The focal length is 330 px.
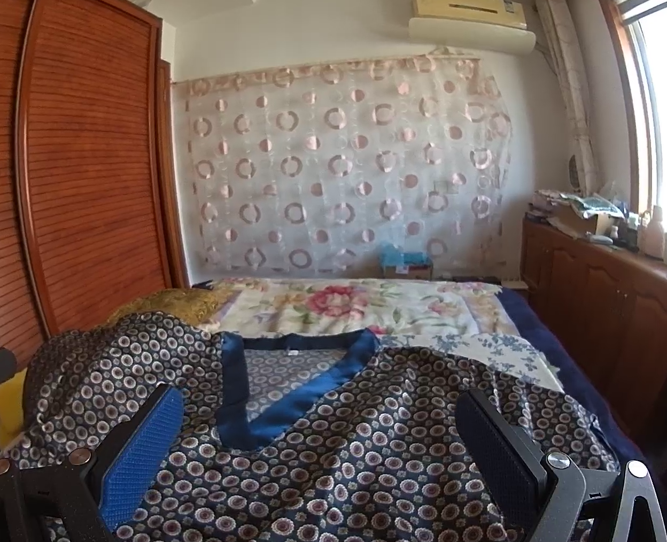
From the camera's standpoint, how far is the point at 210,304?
53.1 centimetres

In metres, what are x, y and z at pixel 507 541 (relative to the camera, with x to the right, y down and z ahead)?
(0.125, 0.184, 0.146)

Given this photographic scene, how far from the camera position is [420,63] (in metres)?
1.77

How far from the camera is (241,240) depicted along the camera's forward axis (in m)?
2.23

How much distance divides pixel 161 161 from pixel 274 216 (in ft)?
3.26

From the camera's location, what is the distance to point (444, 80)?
178.1cm

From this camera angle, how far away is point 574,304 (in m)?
1.36

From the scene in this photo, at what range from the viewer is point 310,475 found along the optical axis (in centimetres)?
24.5

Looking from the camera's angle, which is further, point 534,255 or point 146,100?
point 534,255

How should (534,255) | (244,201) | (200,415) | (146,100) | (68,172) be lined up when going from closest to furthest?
(200,415), (68,172), (146,100), (534,255), (244,201)

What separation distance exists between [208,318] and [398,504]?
0.42 meters

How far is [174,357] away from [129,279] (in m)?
0.88

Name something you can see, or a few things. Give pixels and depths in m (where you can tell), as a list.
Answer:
- low wooden cabinet (611, 286)
- floral blanket (355, 308): 1.250 m
- V-neck band (285, 409)

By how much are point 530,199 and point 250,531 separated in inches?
92.17

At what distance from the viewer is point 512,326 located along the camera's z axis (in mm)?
1031

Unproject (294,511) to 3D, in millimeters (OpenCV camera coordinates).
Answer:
(-27, 174, 192)

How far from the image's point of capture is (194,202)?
218.1cm

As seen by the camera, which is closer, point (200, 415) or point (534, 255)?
point (200, 415)
